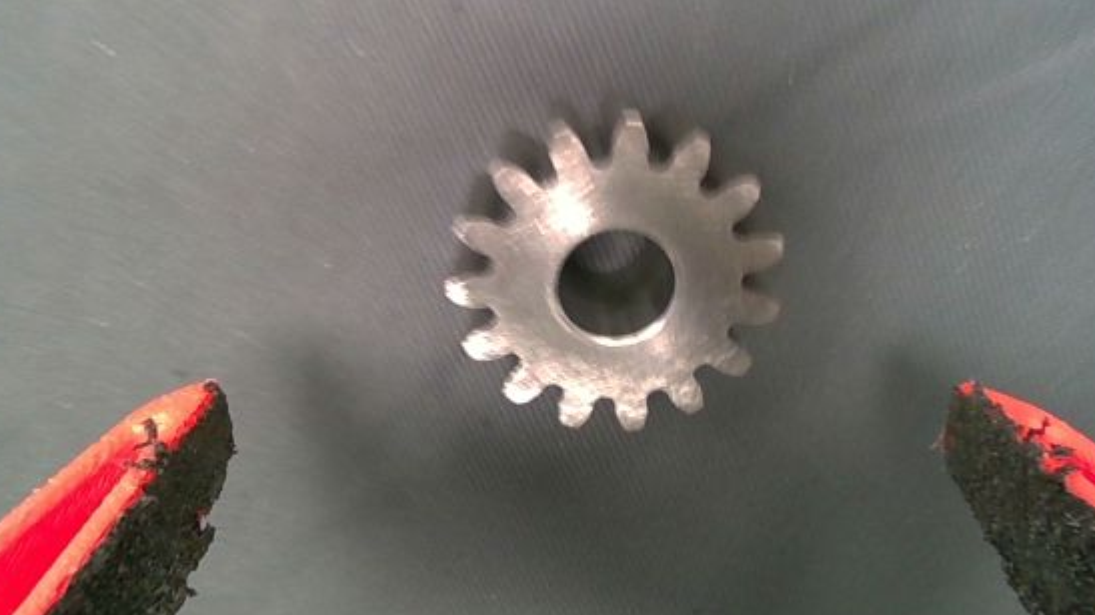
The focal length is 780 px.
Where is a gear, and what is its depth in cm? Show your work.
Pixel: (563, 299)
Endpoints: (604, 398), (624, 112)
Apparent size = √((624 − 604)² + (398 − 112)²) = 287 px
Real size ≈ 4.1 cm
Distance from the camera = focal length × real size / apparent size = 780 × 4.1 / 287 = 11.1 cm
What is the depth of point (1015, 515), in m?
0.085
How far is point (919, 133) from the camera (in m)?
0.111
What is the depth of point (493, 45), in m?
0.108
